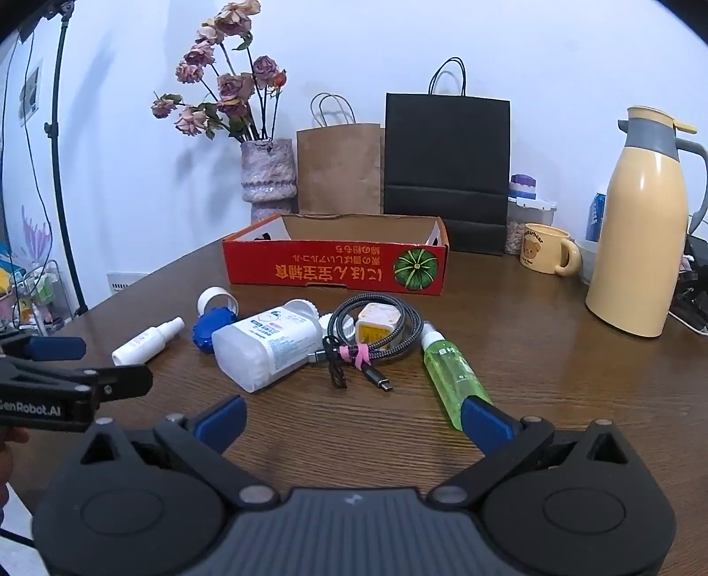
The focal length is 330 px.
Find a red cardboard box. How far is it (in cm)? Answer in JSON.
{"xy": [384, 253], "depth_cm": 42.6}
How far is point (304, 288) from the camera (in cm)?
47.0
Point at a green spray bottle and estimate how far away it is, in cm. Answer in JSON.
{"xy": [451, 372], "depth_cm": 24.4}
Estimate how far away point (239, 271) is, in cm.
48.3
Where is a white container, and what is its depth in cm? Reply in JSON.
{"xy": [259, 348], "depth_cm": 25.5}
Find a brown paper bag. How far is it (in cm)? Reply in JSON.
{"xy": [337, 158], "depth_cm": 67.6}
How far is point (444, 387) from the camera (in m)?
0.242
